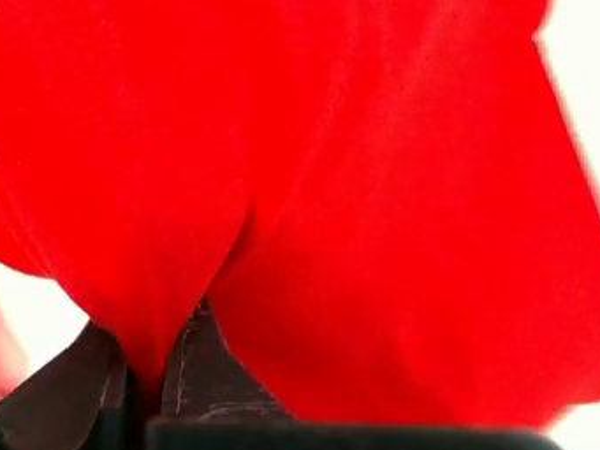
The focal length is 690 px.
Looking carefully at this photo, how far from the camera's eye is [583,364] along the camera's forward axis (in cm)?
20.1

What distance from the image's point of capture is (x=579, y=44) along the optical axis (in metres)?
0.303

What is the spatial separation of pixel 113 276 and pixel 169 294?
1.1cm

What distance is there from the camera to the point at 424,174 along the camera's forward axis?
0.613 feet

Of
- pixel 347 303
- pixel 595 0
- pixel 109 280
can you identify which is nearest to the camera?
pixel 109 280

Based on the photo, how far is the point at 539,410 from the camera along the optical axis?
19.0cm

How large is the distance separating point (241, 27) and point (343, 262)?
0.059 m

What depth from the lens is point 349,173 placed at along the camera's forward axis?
0.170m

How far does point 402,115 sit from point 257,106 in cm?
4.7

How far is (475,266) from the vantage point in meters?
0.190

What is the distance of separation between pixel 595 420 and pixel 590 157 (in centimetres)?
10.8

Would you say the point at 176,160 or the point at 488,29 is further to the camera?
the point at 488,29

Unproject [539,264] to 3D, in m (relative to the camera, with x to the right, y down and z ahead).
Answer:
(0.065, 0.011, 0.203)

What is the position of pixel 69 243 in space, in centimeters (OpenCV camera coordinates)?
(-4.0, 0.3, 11.7)

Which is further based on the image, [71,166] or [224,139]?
[224,139]

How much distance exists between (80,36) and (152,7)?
0.76 inches

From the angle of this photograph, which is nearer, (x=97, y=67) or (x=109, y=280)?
(x=109, y=280)

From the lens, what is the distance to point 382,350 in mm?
168

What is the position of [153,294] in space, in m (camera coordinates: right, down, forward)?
(-0.025, 0.012, 0.117)

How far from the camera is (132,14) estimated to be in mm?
144

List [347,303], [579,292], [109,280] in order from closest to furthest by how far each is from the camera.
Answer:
[109,280] < [347,303] < [579,292]

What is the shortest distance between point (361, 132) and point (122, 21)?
64 mm

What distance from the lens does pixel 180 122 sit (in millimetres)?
141
